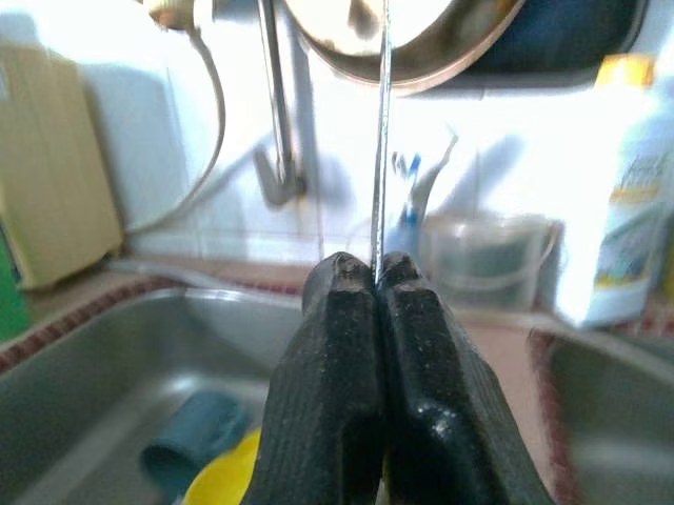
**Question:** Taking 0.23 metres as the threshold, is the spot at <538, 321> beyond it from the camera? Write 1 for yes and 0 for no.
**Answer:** 1

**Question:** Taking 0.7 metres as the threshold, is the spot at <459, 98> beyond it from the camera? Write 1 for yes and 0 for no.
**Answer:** 0

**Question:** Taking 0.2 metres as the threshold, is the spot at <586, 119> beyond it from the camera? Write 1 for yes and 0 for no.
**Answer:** 1

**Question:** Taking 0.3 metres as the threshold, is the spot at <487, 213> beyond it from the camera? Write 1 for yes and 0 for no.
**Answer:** 1

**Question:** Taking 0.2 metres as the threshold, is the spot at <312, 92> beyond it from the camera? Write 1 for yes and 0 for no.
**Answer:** 1

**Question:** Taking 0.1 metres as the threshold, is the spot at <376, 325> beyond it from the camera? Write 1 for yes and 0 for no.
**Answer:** 0

